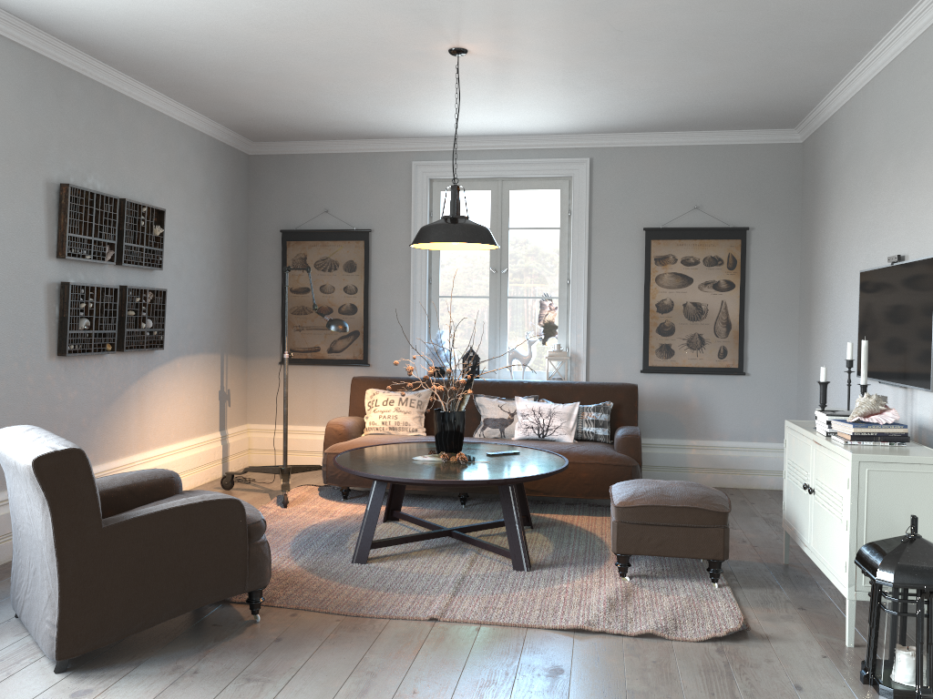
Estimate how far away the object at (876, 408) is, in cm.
346.2
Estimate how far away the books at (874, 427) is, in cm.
345.3
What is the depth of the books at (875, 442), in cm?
346.8
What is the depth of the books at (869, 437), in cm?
345.8
